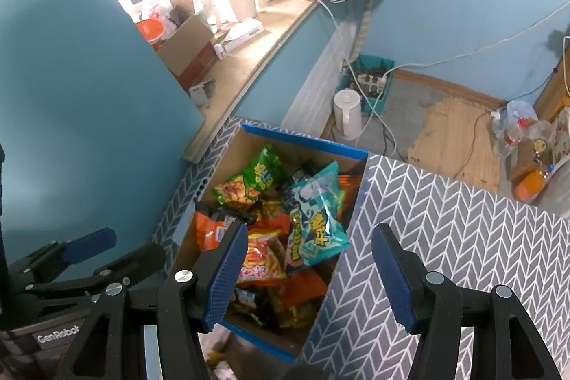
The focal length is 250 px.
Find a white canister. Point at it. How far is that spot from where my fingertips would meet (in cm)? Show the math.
Where the fingertips would meet: pixel (311, 234), depth ~ 12.9 cm
White canister: pixel (345, 101), depth ~ 109.9 cm
Forward = object depth - fingertip depth = 109.9 - 12.9 = 97.0 cm
Right of the fingertips ~ 16.4 cm
Down from the fingertips ~ -32.6 cm
Total distance = sqrt(forward**2 + right**2 + down**2) = sqrt(97.0**2 + 16.4**2 + (-32.6)**2) = 103.6 cm
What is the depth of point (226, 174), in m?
0.411
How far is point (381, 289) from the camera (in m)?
0.351
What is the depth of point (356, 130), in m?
1.220
